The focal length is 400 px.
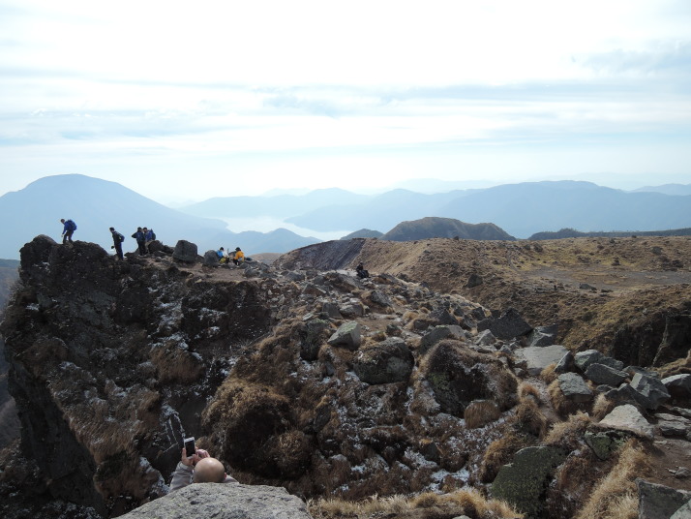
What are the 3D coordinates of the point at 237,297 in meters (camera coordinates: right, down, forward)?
(-6.57, 2.33, 24.12)

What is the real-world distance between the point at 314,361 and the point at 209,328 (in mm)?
7547

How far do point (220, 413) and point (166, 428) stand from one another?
4146 millimetres

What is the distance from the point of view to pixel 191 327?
22.9 metres

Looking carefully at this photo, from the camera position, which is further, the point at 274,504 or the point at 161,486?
the point at 161,486

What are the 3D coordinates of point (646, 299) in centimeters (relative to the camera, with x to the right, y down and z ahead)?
(2555, 340, 3359)

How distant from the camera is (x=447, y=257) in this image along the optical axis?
62.5 meters

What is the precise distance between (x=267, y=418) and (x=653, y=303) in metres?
33.2

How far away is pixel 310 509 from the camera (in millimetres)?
8133

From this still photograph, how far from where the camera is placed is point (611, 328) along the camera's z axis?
32.7m

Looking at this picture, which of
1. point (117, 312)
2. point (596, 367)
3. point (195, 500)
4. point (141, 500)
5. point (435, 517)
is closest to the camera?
point (195, 500)

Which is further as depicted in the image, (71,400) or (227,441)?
(71,400)

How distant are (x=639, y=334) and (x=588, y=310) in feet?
22.3

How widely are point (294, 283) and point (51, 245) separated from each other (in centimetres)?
1566

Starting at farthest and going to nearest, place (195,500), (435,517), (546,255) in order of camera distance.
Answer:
(546,255) → (435,517) → (195,500)

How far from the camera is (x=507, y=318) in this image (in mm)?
21250

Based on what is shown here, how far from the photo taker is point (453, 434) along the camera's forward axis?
13719mm

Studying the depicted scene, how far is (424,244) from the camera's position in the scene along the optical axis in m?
73.2

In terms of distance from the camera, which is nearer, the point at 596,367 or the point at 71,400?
the point at 596,367

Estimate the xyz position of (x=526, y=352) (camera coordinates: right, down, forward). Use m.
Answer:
(8.00, 4.12, 17.47)

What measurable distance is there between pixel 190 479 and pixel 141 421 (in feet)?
46.6

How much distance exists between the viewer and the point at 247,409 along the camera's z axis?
15.7 meters

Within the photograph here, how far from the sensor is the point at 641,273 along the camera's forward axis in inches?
2055
